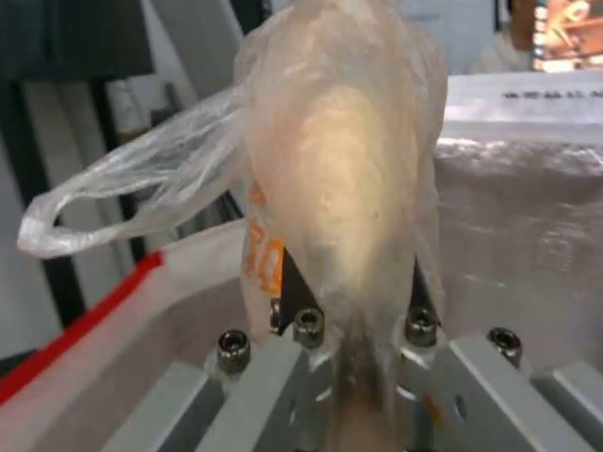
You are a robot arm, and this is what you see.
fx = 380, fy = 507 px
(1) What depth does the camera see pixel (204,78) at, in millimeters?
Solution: It's roughly 1607 millimeters from the lens.
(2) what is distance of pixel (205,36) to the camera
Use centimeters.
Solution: Roughly 145.2 centimeters from the viewpoint.
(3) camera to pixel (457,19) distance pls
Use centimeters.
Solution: 273.0 centimeters or so.
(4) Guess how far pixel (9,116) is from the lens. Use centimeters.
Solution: Around 63.2 centimeters.
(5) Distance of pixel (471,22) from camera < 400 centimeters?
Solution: yep
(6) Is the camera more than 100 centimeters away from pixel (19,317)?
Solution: nope
